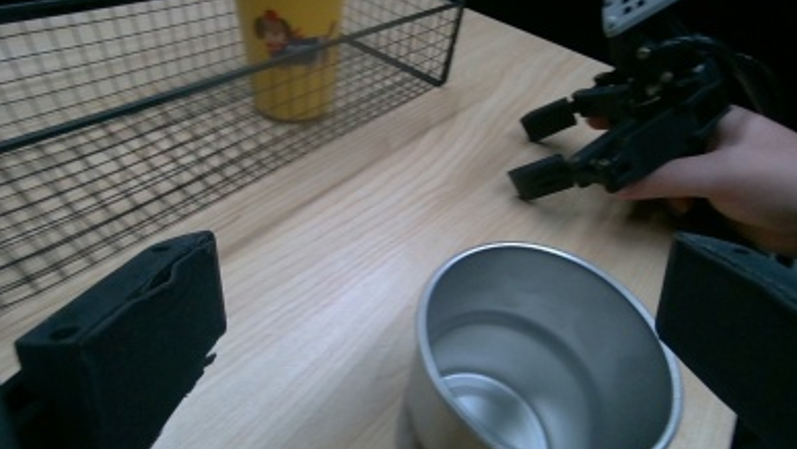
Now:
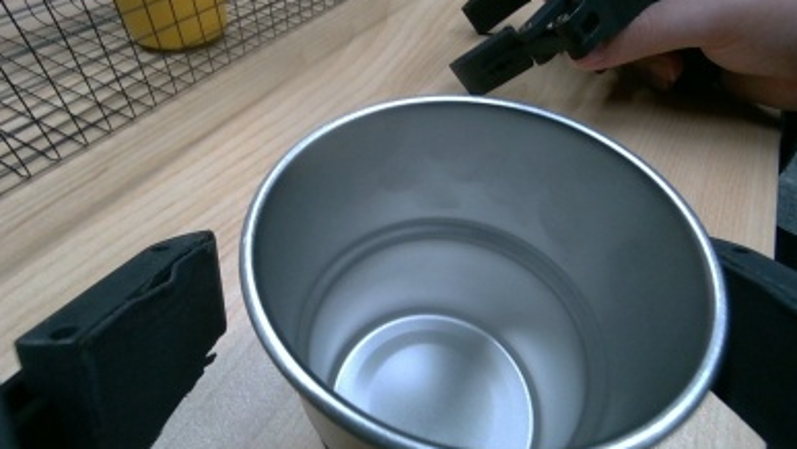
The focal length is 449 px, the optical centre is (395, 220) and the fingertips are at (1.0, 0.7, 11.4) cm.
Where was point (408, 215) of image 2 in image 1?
[486, 307]
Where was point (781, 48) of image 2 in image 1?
[766, 211]
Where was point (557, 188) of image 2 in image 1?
[587, 309]
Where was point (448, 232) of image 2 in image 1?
[510, 323]
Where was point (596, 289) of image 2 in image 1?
[605, 382]
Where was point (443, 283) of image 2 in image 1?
[496, 355]
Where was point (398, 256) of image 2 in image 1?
[470, 332]
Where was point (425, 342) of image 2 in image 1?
[475, 395]
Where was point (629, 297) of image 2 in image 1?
[624, 390]
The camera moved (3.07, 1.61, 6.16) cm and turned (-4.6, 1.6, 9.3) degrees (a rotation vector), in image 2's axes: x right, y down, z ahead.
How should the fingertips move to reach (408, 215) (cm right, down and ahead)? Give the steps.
Same point in image 1: (486, 307)
Lens distortion: small
Without the rotation = (486, 307) rotated by (4.6, -1.6, -9.3) degrees = (482, 255)
Parallax in x = 482 - 408 = 74 px
Pixels from centre = 482 - 395 = 87 px
Depth = (focal length * move right - pixels from centre * move ahead) / parallax = (449 * 3.07 - 87 * 6.16) / 74 = (1378.43 - 535.92) / 74 = 842.51 / 74 = 11.4 cm
Right of the camera = (x - centre x) * depth / focal length = (408 - 395) * 11.4 / 449 = 0.3 cm
Down from the camera = (y - centre y) * depth / focal length = (215 - 220) * 11.4 / 449 = -0.1 cm
Offset = (right, down, depth) - fingertips = (0.3, -0.1, 11.4) - (1.0, 0.7, 11.4) = (-0.7, -0.8, 0.0) cm
Between the fingers? yes
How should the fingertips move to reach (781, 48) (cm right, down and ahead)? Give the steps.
Same point in image 1: (766, 211)
Lens distortion: small
Without the rotation = (766, 211) rotated by (4.6, -1.6, -9.3) degrees = (740, 117)
Parallax in y = 117 - 48 = 69 px
Pixels from centre = 117 - 220 = -103 px
Depth = (focal length * move down - pixels from centre * move ahead) / parallax = (449 * 1.61 - (-103) * 6.16) / 69 = (722.89 - (-634.48)) / 69 = 1357.37 / 69 = 19.7 cm
Right of the camera ~ 17.1 cm
Down from the camera ~ -7.7 cm
Offset = (right, down, depth) - fingertips = (17.1, -7.7, 19.7) - (1.0, 0.7, 11.4) = (16.1, -8.4, 8.3) cm
Between the fingers? no
